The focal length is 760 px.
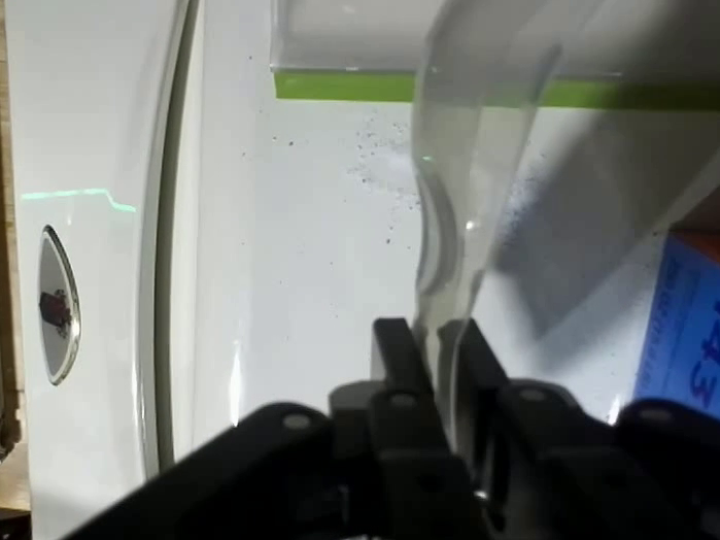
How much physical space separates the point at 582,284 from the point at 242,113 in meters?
0.169

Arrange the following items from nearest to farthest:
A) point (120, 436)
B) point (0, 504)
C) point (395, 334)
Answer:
point (395, 334), point (120, 436), point (0, 504)

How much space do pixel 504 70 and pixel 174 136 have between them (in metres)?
0.210

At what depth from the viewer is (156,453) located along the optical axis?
0.415 m

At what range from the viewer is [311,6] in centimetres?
31.3

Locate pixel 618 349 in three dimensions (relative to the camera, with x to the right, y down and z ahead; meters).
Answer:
(0.116, 0.036, 0.355)

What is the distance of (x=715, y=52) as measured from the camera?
316 mm

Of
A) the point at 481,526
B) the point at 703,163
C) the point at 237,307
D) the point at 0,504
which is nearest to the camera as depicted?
the point at 481,526

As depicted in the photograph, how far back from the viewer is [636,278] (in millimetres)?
344

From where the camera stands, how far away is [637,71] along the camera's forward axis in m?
0.317

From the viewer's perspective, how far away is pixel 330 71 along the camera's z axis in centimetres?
31.9

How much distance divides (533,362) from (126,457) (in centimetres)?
22.7

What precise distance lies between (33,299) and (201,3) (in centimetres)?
20.4

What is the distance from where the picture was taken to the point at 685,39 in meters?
0.314

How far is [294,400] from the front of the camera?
370mm

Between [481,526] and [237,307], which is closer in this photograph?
[481,526]

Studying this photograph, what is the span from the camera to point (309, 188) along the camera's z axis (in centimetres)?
33.7

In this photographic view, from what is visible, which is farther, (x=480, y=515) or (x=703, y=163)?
(x=703, y=163)

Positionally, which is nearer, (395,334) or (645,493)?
(645,493)

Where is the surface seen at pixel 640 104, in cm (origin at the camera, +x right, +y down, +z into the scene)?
(11.4, -6.8, 32.1)

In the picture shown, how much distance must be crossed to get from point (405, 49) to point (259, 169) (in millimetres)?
81

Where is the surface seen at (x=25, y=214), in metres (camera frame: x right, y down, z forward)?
(-0.182, -0.030, 0.397)
